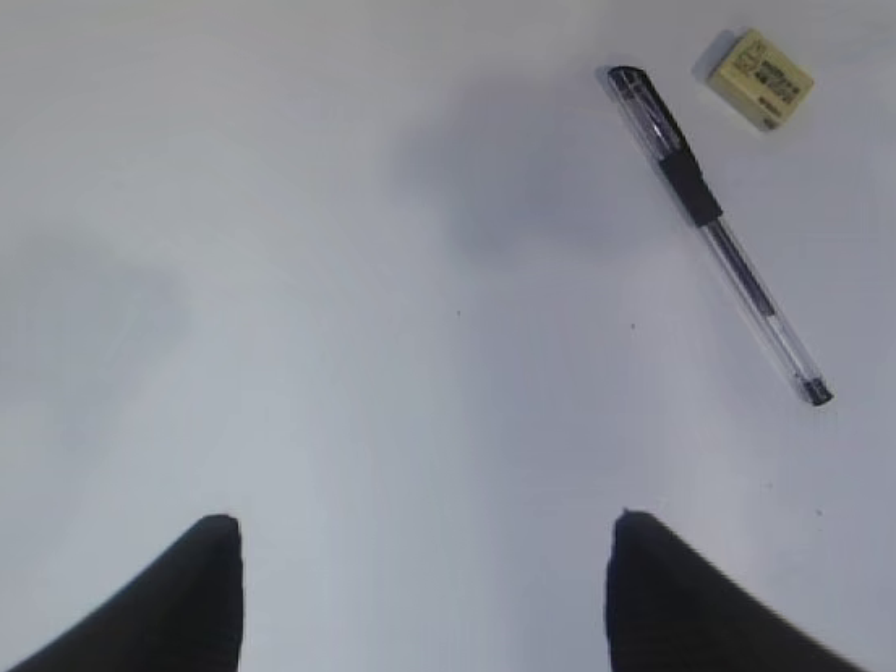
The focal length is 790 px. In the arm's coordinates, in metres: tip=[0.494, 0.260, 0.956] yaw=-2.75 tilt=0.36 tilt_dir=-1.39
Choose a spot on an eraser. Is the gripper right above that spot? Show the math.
Eraser: at (762, 78)
Spot straight below the gripper: (380, 438)
Offset right in the picture: about 0.141 m
Offset up in the picture: about 0.134 m
Picture right, in the arm's axes = (cos(yaw), sin(yaw)) = (cos(-2.75), sin(-2.75)) = (-0.924, -0.382)
Picture up, in the arm's axes = (-sin(yaw), cos(yaw)) = (0.382, -0.924)
Move = offset right * picture right + offset up * picture up = 0.141 * (-0.924, -0.382) + 0.134 * (0.382, -0.924) = (-0.079, -0.178) m
Target = tip + move = (0.494, 0.260) + (-0.079, -0.178) = (0.415, 0.082) m
Distance to move = sqrt((-0.079)^2 + (-0.178)^2) = 0.195 m
Lined up (within 0.02 m)? 0.195 >= 0.02, so no
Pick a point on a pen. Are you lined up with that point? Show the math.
Pen: at (718, 235)
Spot straight below the gripper: (380, 438)
Offset right in the picture: about 0.130 m
Offset up in the picture: about 0.077 m
Picture right, in the arm's axes = (cos(yaw), sin(yaw)) = (cos(-2.75), sin(-2.75)) = (-0.924, -0.382)
Picture up, in the arm's axes = (-sin(yaw), cos(yaw)) = (0.382, -0.924)
Move = offset right * picture right + offset up * picture up = 0.130 * (-0.924, -0.382) + 0.077 * (0.382, -0.924) = (-0.091, -0.121) m
Target = tip + move = (0.494, 0.260) + (-0.091, -0.121) = (0.403, 0.139) m
Distance to move = sqrt((-0.091)^2 + (-0.121)^2) = 0.151 m
Lined up (within 0.02 m)? 0.151 >= 0.02, so no
